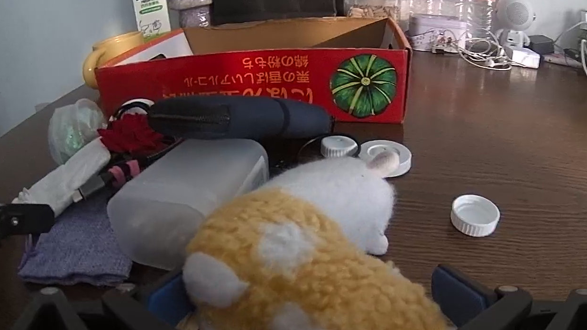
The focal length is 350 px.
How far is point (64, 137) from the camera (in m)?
0.25
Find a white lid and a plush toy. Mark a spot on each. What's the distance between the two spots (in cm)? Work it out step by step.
White lid: at (334, 145), depth ≈ 26.7 cm
Plush toy: at (281, 280), depth ≈ 11.0 cm
Gap across the image ≈ 6.4 cm
Depth gap = 26.7 − 11.0 = 15.7 cm
Distance = √(gap across the image² + depth gap²) = √(6.4² + 15.7²) = 17.0 cm
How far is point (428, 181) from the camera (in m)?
0.24
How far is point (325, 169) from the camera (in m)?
0.14
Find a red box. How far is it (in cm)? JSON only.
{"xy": [350, 66], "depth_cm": 29.2}
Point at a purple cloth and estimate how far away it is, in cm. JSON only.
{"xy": [81, 250], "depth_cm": 17.6}
